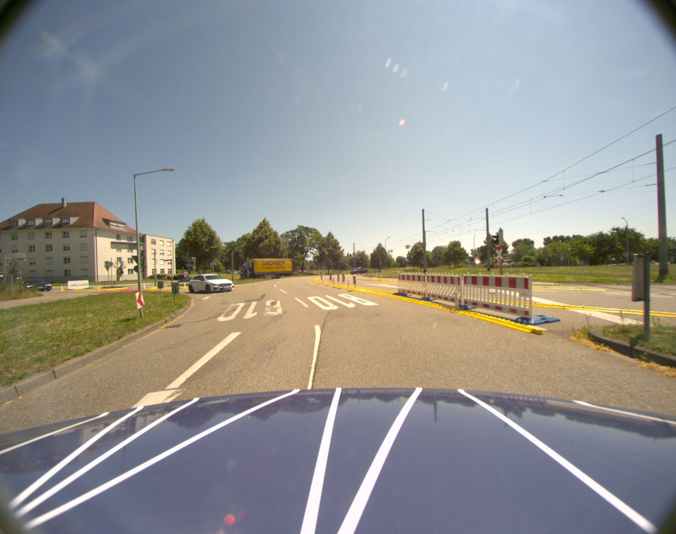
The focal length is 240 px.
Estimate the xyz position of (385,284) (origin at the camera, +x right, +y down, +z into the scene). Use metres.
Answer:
(3.28, 1.07, 16.88)

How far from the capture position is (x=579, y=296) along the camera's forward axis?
9288mm

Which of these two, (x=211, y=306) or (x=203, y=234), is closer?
(x=211, y=306)

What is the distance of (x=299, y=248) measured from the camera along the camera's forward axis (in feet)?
216

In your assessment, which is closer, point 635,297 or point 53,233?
point 635,297

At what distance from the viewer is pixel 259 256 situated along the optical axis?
151ft

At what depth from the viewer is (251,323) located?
743cm

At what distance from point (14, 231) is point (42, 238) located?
19.6 ft

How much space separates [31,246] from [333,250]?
6615 centimetres

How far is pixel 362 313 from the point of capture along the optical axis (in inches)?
317

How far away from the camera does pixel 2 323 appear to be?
28.4ft

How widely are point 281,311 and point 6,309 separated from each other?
53.5 feet

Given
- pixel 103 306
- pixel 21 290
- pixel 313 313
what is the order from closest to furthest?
pixel 313 313 < pixel 103 306 < pixel 21 290

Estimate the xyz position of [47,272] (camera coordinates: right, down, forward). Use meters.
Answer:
(-63.68, 0.55, 51.77)

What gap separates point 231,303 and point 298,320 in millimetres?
6253

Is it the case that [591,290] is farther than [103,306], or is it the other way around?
[103,306]

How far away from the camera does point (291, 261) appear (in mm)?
43512

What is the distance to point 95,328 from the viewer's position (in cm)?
686

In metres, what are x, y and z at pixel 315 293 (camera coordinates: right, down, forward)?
(-1.47, 1.45, 14.60)

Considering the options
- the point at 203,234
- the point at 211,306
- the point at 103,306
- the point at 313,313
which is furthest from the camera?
the point at 203,234

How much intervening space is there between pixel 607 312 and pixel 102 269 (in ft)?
240

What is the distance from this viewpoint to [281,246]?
4723cm

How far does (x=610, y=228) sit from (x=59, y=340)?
11083 centimetres
